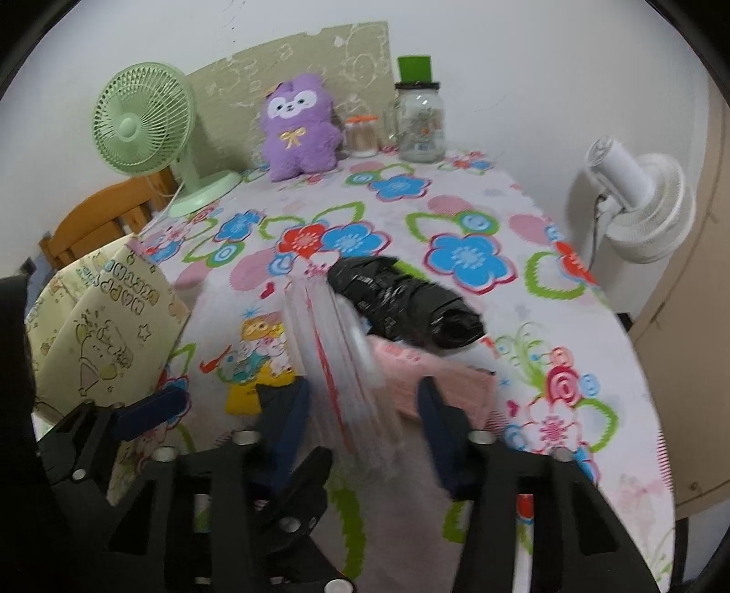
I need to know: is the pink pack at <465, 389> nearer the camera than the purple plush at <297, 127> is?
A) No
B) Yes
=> B)
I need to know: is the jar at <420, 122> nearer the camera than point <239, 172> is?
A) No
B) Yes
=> B)
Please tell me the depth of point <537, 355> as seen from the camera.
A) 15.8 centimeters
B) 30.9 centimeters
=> A)
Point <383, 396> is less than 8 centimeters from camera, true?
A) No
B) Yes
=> A)
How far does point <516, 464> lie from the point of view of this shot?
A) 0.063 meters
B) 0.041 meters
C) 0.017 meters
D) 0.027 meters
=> A)
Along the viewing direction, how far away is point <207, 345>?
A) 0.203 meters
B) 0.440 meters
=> A)
